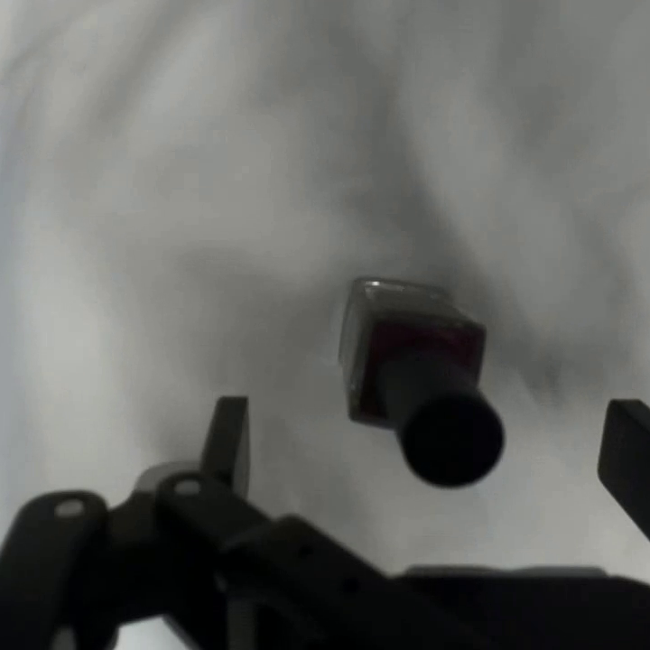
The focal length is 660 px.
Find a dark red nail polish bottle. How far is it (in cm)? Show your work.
Location: (417, 334)
Endpoints: (346, 394), (480, 370)
Size in the image = √((480 − 346)² + (394 − 370)²) = 136 px
Actual size ≈ 2.9 cm
Distance = focal length × actual size / size in the image = 660 × 2.9 / 136 = 14.1 cm
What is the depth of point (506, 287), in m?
0.181
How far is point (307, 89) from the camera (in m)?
0.170
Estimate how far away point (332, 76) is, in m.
0.169
